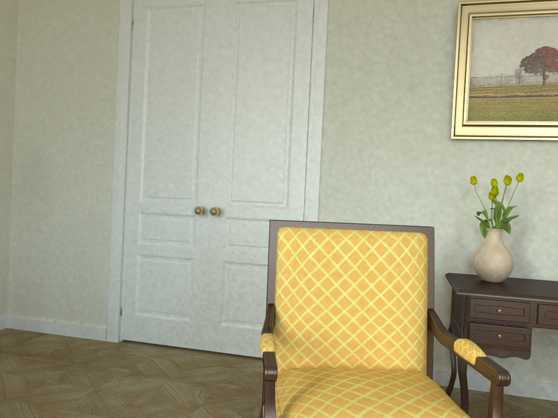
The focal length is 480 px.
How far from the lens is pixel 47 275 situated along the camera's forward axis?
3931mm

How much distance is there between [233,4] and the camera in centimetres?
353

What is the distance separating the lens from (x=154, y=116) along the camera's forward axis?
146 inches

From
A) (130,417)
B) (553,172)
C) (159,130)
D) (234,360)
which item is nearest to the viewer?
(130,417)

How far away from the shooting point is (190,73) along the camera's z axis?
3.62m

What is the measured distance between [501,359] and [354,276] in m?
1.82

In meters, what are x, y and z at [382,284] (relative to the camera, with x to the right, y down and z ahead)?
(0.40, 0.29, 1.86)

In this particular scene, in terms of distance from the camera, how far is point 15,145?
4.00 meters

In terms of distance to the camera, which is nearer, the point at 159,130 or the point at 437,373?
the point at 437,373

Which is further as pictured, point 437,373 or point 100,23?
point 100,23

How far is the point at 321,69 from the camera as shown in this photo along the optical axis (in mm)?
3348

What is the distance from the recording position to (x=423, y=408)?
1.42 m

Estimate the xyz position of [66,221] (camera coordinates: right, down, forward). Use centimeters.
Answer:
(-171, 10, 388)

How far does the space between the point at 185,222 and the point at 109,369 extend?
1.13 meters

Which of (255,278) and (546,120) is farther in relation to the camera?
(255,278)

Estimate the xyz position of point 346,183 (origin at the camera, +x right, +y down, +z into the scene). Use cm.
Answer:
(46, -17, 333)

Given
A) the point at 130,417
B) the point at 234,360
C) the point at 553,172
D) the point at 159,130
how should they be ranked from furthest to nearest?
the point at 159,130 → the point at 234,360 → the point at 553,172 → the point at 130,417

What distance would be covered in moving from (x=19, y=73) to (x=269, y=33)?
214cm

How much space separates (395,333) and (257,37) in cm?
246

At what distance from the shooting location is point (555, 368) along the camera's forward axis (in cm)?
302

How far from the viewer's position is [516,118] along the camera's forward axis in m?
3.05

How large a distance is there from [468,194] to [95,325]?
295cm

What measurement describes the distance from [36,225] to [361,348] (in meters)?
3.15
